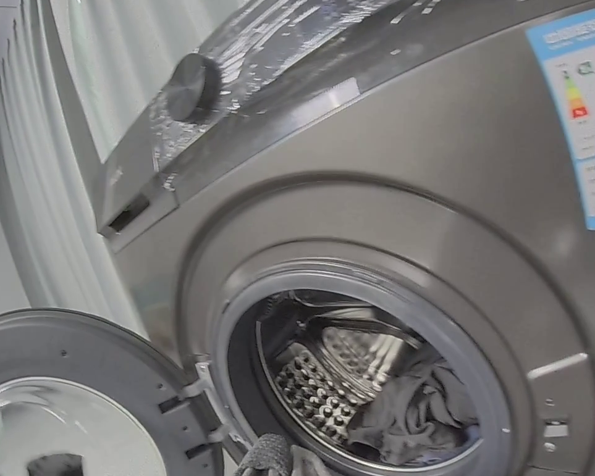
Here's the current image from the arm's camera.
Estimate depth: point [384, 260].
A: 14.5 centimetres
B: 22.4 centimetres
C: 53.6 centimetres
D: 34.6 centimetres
B
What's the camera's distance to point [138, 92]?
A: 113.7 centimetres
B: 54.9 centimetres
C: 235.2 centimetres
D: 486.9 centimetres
A
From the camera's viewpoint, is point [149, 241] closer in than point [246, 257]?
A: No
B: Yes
A
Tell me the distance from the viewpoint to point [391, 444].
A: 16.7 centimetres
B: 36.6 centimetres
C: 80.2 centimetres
B
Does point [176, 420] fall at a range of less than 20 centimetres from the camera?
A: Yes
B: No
B
